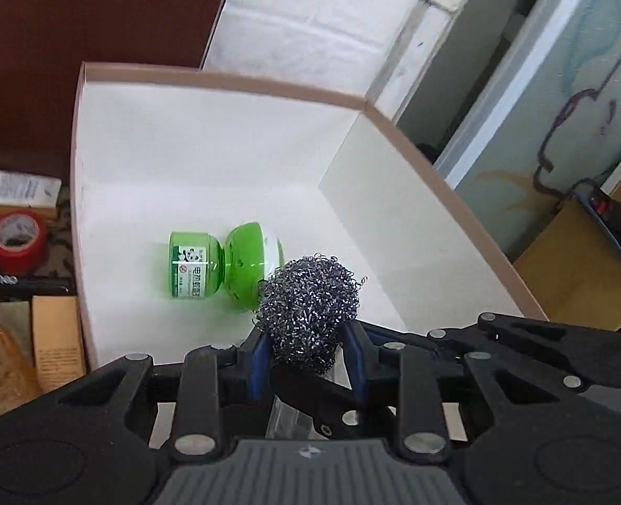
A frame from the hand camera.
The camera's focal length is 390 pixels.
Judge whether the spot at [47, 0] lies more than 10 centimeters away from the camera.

Yes.

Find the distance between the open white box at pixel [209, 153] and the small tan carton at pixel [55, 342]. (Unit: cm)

Roughly 20.1 centimeters in a straight line.

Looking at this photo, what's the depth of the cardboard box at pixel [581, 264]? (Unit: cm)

Maybe 70.6 centimeters.

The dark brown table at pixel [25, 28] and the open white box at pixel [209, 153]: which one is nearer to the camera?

Going with the dark brown table.

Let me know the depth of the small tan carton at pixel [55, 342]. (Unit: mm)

The depth is 181 millimeters.

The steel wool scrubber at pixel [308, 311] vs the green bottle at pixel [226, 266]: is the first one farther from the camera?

No.

